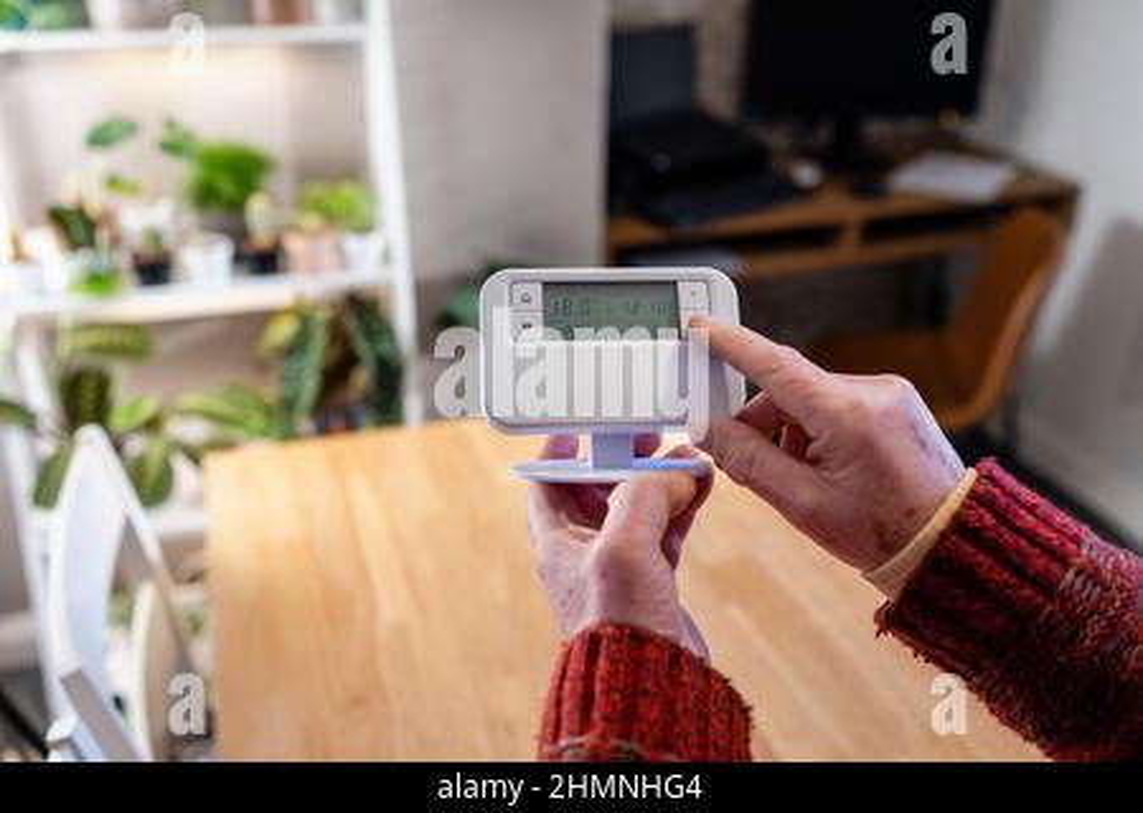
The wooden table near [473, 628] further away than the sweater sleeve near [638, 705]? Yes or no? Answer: Yes
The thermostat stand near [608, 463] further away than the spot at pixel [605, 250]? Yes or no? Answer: No
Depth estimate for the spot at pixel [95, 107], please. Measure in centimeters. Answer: 179.4 centimeters or so.
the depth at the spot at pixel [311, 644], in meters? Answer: Somewhere near 1.245 meters.
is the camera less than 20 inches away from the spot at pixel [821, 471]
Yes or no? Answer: No
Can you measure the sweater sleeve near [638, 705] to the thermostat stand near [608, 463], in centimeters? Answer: ~13.3 centimeters
